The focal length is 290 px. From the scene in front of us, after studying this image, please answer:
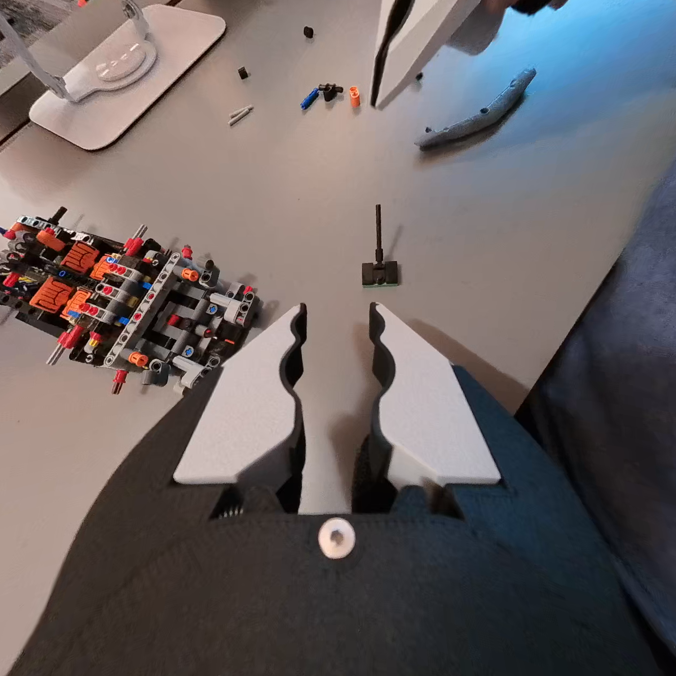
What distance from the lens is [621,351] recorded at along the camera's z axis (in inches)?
5.80

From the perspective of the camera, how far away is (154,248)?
228 millimetres

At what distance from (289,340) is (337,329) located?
0.092 metres

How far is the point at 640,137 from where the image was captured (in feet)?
0.656

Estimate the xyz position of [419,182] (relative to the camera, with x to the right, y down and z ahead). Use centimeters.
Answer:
(6.2, -12.0, 22.2)

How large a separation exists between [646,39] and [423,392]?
362 mm

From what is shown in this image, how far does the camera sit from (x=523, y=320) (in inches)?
6.90

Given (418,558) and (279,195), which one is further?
(279,195)

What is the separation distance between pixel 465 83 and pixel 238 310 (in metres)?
0.270

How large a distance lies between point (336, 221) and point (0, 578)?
1.046 feet

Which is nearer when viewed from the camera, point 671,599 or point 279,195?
point 671,599

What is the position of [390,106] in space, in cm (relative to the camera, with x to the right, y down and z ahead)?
(4.6, -20.4, 25.3)

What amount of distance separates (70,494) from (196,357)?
0.119 metres

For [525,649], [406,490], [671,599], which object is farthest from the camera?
[671,599]

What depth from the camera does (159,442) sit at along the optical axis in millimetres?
70

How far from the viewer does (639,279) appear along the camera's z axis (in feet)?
0.504

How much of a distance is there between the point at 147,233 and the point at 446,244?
0.250m

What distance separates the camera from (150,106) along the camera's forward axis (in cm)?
31.7

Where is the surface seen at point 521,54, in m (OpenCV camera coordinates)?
(0.157, -0.242, 0.245)

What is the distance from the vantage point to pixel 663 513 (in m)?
0.122

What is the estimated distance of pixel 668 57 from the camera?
8.53 inches

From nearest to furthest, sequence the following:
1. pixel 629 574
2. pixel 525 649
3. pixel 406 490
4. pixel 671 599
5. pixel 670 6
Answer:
pixel 525 649, pixel 406 490, pixel 671 599, pixel 629 574, pixel 670 6

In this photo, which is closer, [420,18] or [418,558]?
[418,558]
